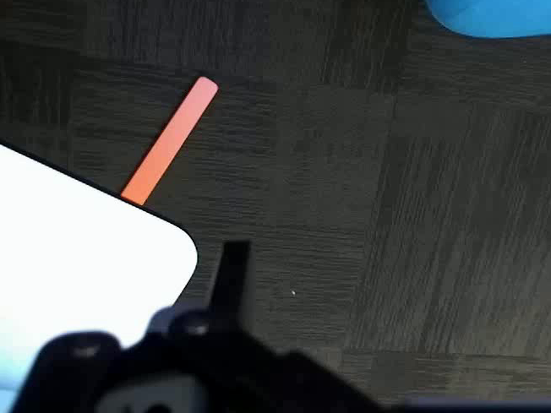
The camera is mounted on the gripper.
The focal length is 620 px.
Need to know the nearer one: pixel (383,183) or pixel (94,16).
Going with pixel (94,16).
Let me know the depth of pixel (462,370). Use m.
Somewhere near 1.59 meters.
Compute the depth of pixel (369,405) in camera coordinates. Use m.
It's about 0.09 meters away.
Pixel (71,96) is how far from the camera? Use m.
Looks like 1.20 meters.
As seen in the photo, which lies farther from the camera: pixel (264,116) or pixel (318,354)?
Pixel (318,354), by depth.
